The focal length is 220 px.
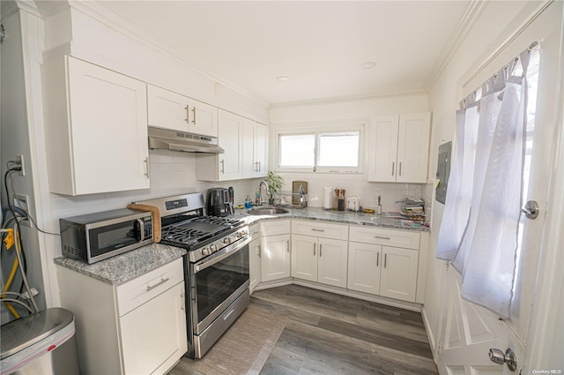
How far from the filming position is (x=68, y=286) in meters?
1.50

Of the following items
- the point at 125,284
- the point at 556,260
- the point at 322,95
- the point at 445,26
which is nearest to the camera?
the point at 556,260

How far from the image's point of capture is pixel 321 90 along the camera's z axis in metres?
2.92

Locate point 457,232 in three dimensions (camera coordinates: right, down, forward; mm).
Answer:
(1109, 283, 1391)

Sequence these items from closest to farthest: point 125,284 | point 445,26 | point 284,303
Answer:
point 125,284 → point 445,26 → point 284,303

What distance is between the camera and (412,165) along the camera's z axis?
2654 millimetres

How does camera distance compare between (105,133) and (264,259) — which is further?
(264,259)

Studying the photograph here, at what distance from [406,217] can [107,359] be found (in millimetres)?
3053

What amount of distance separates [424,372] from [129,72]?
320cm

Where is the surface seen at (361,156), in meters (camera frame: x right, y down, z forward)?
(1.16, -0.45, 3.20)

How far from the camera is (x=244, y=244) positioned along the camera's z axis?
2322 mm

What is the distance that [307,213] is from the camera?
9.95ft

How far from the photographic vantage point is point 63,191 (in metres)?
1.45

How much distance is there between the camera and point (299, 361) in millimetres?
1802

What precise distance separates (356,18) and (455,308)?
81.2 inches

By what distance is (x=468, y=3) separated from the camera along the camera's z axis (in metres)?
1.33

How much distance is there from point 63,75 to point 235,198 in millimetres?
2237

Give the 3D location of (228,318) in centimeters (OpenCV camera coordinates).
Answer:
(-51, 125, 209)

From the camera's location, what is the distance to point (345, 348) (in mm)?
1934

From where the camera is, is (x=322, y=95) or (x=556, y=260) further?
(x=322, y=95)

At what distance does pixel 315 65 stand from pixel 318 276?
2455 mm

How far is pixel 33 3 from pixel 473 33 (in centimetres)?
280

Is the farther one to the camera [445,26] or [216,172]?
[216,172]
